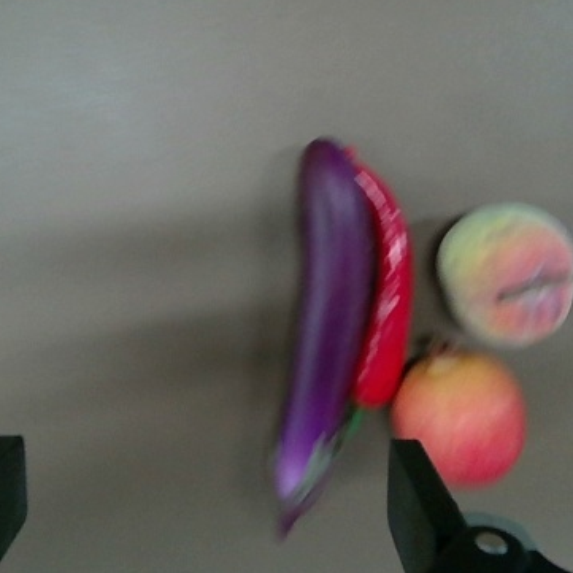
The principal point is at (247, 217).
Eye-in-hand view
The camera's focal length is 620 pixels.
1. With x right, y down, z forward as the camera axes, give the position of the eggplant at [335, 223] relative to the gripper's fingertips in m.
0.061, -0.059, 0.189
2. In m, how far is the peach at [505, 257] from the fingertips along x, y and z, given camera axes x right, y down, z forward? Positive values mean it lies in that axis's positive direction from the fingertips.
0.158, -0.039, 0.187
